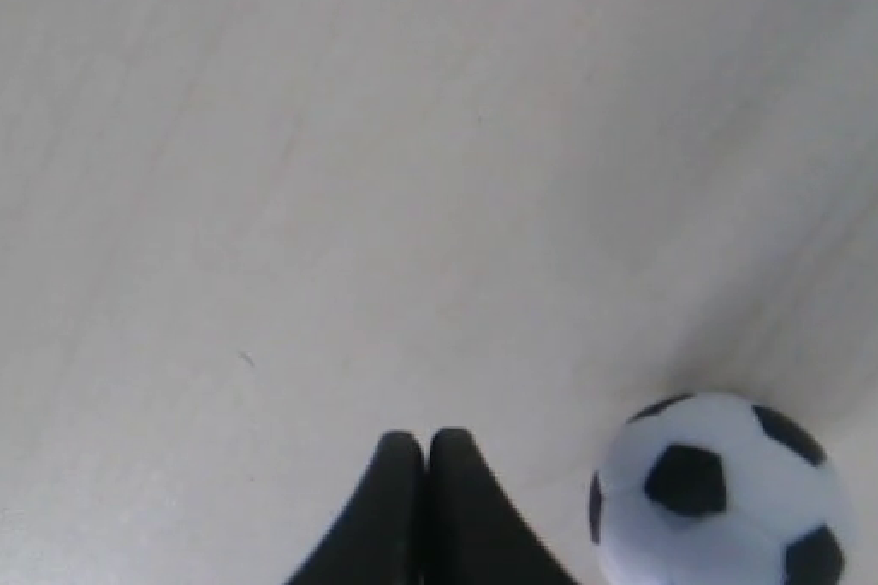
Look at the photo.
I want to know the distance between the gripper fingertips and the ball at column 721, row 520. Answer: ~1.5in
